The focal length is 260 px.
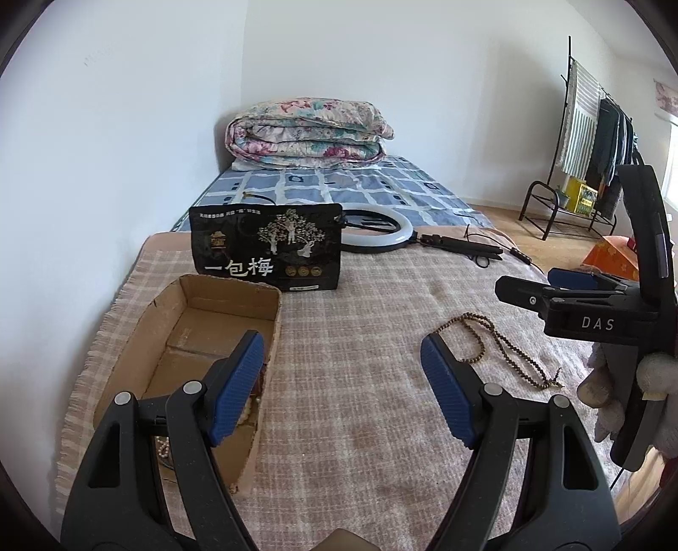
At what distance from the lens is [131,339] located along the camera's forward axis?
8.81 inches

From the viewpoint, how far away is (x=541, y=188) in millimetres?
1580

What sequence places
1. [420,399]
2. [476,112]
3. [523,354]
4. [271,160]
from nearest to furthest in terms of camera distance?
1. [420,399]
2. [523,354]
3. [271,160]
4. [476,112]

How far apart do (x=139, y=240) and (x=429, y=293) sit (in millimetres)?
608

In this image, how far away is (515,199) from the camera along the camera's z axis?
1874mm

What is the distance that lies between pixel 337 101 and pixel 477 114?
114.1 cm

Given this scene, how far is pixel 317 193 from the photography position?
0.825 meters

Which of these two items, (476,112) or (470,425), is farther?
(476,112)

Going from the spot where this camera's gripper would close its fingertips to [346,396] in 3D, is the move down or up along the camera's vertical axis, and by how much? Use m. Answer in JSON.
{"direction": "down", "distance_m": 0.114}

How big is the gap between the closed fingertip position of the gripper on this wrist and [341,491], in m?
0.190

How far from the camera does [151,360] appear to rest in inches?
9.92

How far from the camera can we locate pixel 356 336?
352 millimetres

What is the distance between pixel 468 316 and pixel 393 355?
0.148m

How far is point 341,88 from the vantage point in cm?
128.7

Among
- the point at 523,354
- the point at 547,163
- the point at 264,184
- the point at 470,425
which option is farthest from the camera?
the point at 547,163

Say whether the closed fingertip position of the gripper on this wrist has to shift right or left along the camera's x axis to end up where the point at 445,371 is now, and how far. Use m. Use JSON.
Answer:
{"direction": "right", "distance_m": 0.039}

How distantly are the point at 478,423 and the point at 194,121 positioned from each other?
97.4cm

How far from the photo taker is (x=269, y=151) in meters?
0.998

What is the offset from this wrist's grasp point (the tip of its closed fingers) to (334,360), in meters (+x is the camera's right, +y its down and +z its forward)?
(-0.007, 0.084, 0.187)

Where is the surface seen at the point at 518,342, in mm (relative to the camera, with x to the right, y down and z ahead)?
(293, 124, 344)

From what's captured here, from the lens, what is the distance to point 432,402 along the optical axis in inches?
10.55

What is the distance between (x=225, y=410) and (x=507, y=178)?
232.8 cm

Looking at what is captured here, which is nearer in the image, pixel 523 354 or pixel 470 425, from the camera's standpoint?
pixel 470 425

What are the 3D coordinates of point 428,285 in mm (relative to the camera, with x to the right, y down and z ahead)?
(161, 33, 457)

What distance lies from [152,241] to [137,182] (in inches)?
5.49

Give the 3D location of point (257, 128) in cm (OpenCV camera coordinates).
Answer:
(-33.8, -57.3, 93.4)

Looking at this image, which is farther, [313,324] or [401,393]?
[313,324]
